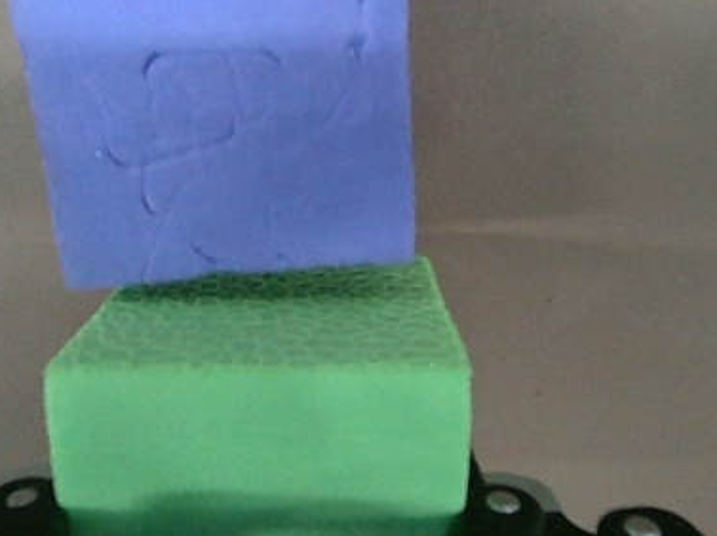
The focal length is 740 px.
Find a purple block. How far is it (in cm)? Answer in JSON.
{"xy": [215, 56], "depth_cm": 10.9}
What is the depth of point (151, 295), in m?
0.12
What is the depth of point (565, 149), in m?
0.18
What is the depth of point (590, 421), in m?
0.20
